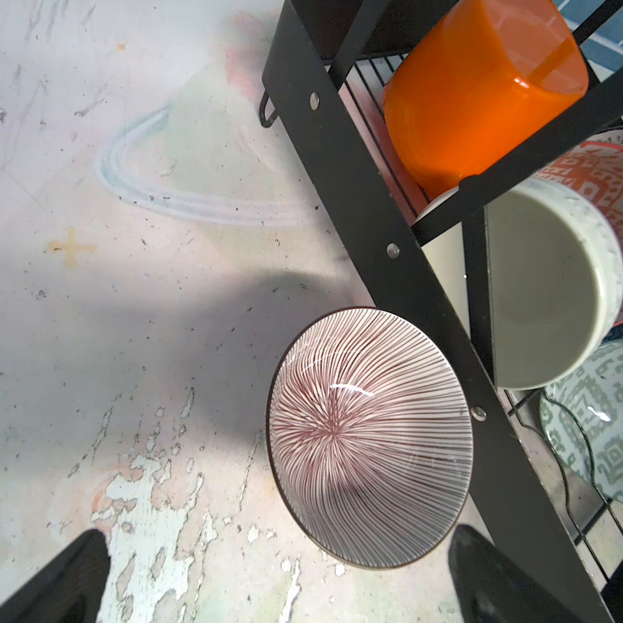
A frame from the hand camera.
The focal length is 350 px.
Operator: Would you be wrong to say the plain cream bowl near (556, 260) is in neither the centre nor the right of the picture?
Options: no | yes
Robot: yes
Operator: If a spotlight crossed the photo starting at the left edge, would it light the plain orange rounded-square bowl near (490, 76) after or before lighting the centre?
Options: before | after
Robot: after
